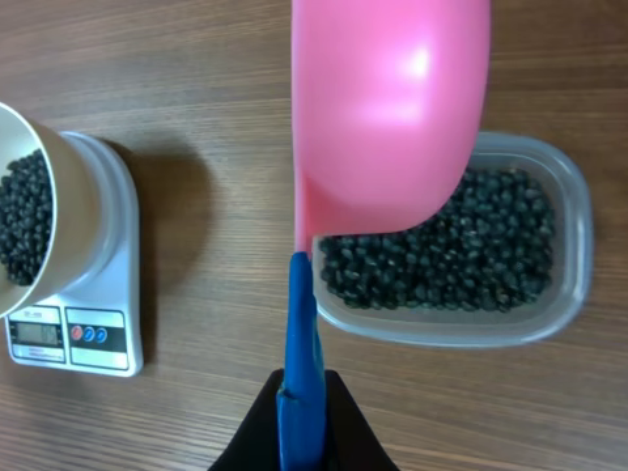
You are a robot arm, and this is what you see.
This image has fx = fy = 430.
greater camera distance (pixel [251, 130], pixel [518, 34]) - Pixel [251, 130]
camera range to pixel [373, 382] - 33 centimetres
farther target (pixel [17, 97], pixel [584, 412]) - Pixel [17, 97]
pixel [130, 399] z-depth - 39 centimetres
